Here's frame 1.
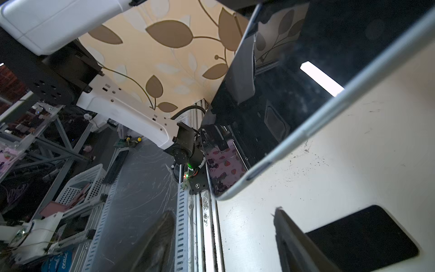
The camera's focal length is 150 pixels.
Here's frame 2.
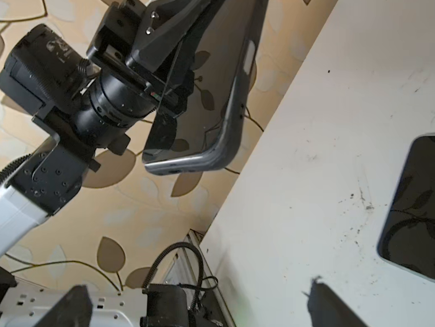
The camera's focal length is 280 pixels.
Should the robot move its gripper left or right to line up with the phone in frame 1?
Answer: right
